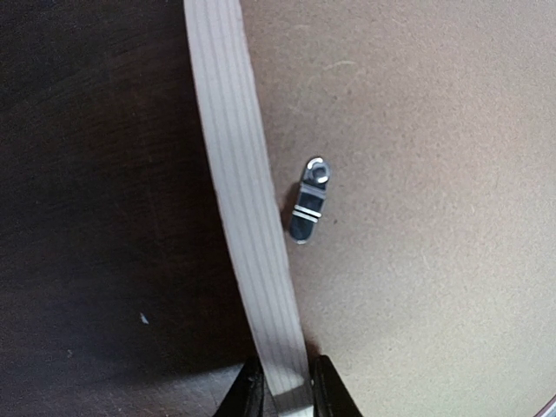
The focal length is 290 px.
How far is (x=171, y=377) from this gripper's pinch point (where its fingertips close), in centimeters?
4.6

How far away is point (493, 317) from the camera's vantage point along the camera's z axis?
0.12 m

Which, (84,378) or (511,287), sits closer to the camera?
(84,378)

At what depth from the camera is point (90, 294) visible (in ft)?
0.27

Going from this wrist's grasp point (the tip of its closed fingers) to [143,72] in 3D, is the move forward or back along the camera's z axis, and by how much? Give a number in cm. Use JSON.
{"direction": "back", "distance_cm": 1.8}

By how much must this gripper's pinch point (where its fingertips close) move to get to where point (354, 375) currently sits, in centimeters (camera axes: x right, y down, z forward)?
(2.5, 0.9, 0.7)

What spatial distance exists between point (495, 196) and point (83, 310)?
164mm

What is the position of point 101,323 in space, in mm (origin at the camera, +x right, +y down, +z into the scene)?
(-66, 38, 85)

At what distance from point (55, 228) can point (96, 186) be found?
0.02 metres

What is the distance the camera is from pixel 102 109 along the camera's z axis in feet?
0.24

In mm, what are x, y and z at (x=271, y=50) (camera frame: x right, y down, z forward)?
(-5, -48, 76)

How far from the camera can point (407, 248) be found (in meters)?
0.09

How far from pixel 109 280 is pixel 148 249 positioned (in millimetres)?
19

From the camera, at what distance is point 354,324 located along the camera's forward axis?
95 mm

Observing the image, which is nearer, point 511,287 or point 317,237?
point 317,237

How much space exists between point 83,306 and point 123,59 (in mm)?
84

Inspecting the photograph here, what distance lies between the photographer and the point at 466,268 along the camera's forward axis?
10.3 centimetres

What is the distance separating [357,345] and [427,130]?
0.08m

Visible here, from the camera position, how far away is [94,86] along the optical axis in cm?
7.2

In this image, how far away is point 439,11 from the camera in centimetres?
8.1

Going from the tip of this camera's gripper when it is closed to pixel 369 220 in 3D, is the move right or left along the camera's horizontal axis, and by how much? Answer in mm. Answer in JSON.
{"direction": "right", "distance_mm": 25}

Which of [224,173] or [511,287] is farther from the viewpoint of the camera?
[511,287]

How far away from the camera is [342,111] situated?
3.22 inches

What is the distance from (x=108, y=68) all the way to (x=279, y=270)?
0.08 meters

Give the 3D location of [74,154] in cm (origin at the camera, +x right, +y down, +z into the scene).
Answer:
(-6.7, -2.0, 7.4)
